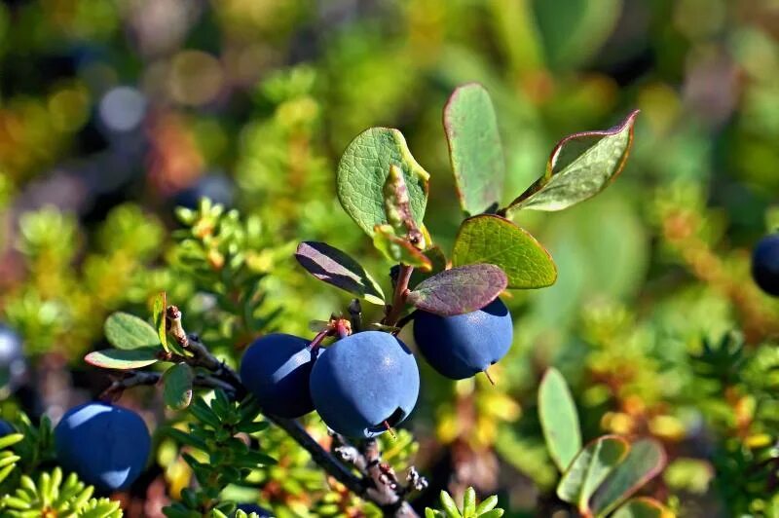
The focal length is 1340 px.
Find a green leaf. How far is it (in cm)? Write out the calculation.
Pixel: (474, 148)
Edges: (466, 85), (483, 211)
Size in pixels = sqrt((483 - 466)^2 + (211 - 85)^2) = 127 px
Physical size: about 1.3 cm
Distance from the camera = focal length * physical size / size in pixels = 1340 * 1.3 / 127 = 13.7 cm
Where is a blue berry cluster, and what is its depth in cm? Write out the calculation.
Pixel: (371, 369)
Edges: (252, 392), (511, 338)
Size in pixels = sqrt((511 - 252)^2 + (392 - 338)^2) = 265 px
Physical size: about 2.4 cm
Distance from the camera = focal length * physical size / size in pixels = 1340 * 2.4 / 265 = 12.1 cm
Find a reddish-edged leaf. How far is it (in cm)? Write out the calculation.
Pixel: (579, 168)
Edges: (501, 211), (638, 113)
Size in pixels = sqrt((638 - 501)^2 + (211 - 113)^2) = 168 px
Physical size: about 1.6 cm
Distance from the camera = focal length * physical size / size in pixels = 1340 * 1.6 / 168 = 12.8 cm
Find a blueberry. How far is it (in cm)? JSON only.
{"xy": [365, 384], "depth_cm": 11.7}
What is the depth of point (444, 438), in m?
0.171
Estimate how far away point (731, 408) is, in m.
0.157
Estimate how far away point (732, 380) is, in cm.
15.6
